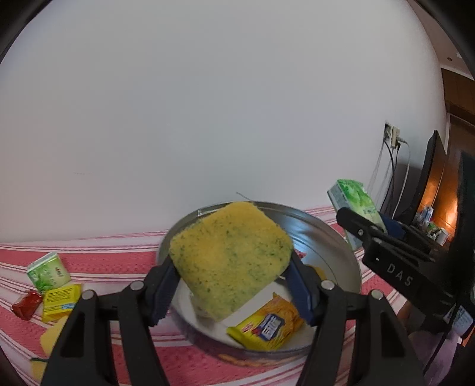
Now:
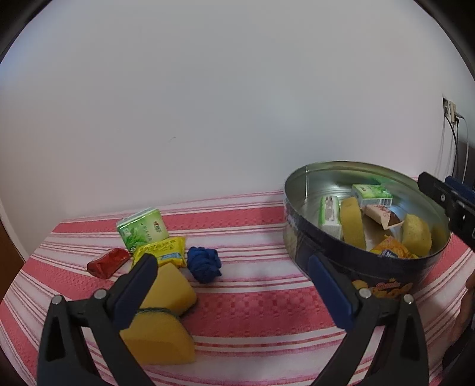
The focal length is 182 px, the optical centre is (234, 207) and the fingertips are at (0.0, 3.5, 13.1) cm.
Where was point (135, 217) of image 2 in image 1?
[39, 263]
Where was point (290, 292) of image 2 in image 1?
[167, 349]
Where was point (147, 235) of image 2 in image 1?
[51, 280]
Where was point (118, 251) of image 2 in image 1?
[32, 295]
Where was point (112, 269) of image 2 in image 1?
[30, 311]
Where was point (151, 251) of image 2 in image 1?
[54, 298]
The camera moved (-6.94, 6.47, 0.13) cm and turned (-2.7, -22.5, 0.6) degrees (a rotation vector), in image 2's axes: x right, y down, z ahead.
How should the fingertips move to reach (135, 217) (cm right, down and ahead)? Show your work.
In image 1: (39, 263)
Lens distortion: too large to triangulate
Depth by eye ~ 25.2 cm
Right of the camera ~ -15.2 cm
Down from the camera ~ 1.5 cm
From the fingertips = (right, down, depth) - fingertips = (-15.2, 1.5, 25.2) - (0.0, 3.5, 13.1) = (-15.2, -2.0, 12.1) cm
Is that point where the fingertips would close? no
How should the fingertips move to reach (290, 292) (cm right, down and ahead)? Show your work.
In image 1: (167, 349)
Lens distortion: too large to triangulate
Depth by eye ~ 17.3 cm
Right of the camera ~ 5.9 cm
Down from the camera ~ 8.9 cm
From the fingertips = (right, down, depth) - fingertips = (5.9, 8.9, 17.3) - (0.0, 3.5, 13.1) = (5.9, 5.4, 4.2) cm
Is that point where the fingertips would close? no
